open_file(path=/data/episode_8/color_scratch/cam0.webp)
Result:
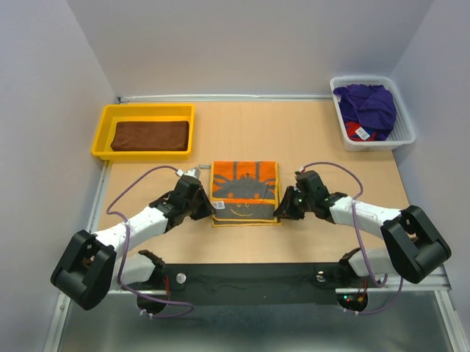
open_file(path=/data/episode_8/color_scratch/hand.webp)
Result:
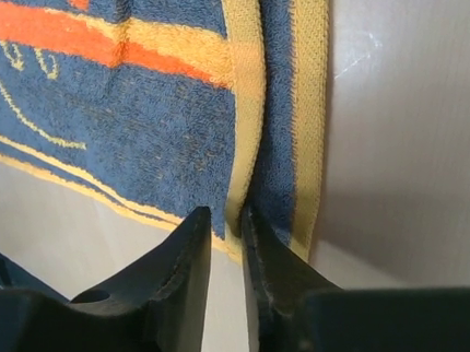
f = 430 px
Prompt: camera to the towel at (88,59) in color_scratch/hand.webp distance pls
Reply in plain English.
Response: The camera is separated from the towel at (88,59) in color_scratch/hand.webp by 0.166 m.

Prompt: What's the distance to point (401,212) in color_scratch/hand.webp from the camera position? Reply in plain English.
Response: Measured from the camera, point (401,212) in color_scratch/hand.webp is 0.121 m away.

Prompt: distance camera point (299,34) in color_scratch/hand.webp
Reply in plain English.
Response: Looking through the camera, point (299,34) in color_scratch/hand.webp is about 0.112 m away.

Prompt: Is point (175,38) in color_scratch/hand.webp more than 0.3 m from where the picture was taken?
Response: No

